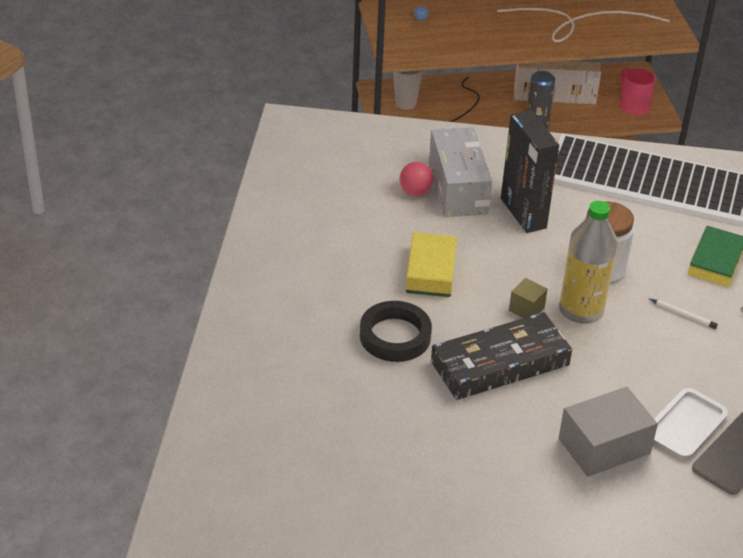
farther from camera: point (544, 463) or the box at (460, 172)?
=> the box at (460, 172)
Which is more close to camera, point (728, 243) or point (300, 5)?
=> point (728, 243)
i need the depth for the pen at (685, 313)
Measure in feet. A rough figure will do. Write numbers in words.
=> seven feet
